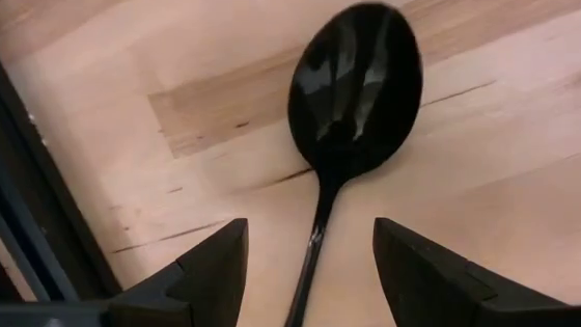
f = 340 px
> In the wrist-mounted camera's frame, is an up or a down shift needed to point at the spoon at (350,101)?
Up
